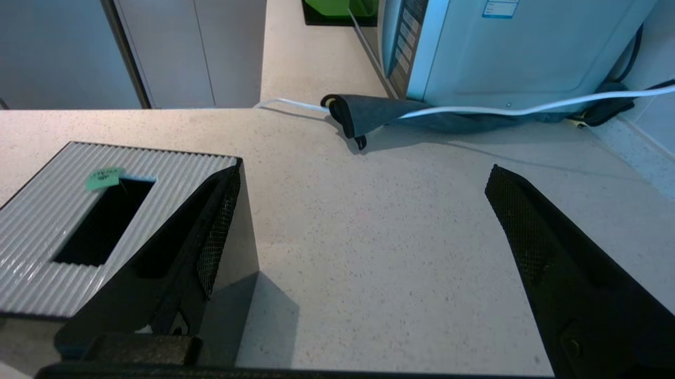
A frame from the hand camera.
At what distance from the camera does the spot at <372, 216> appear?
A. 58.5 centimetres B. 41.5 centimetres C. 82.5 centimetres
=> B.
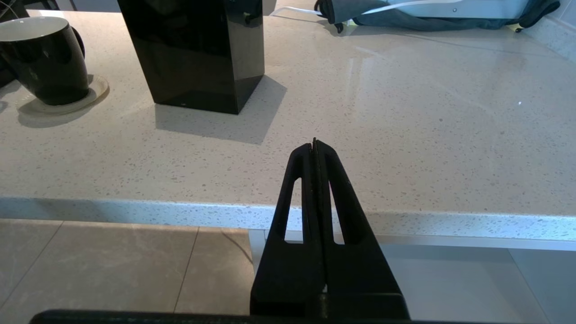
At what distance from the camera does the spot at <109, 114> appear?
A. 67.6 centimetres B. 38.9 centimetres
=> B.
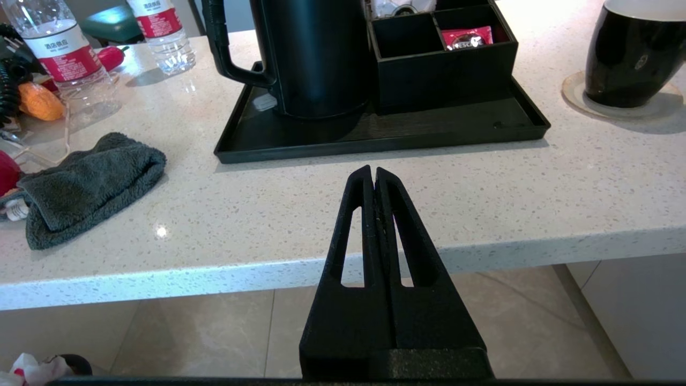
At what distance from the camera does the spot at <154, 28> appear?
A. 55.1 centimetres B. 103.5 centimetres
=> A.
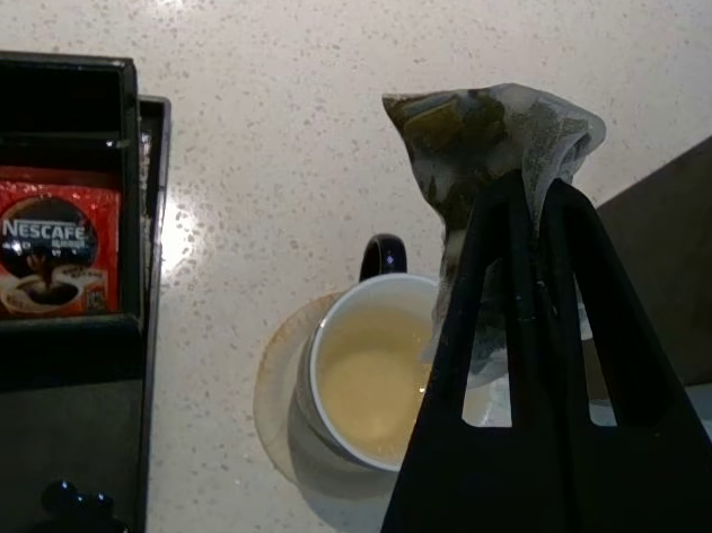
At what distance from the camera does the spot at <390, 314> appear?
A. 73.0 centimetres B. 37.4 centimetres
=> B.
